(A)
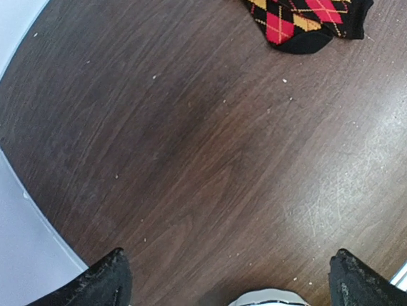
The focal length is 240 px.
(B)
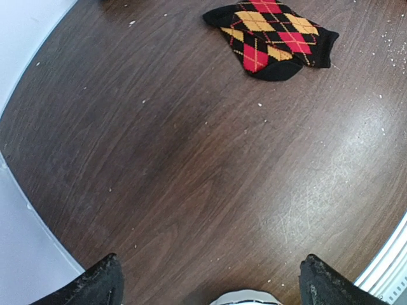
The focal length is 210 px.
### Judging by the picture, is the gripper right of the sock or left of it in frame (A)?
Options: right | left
left

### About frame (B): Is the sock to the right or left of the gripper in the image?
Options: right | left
right

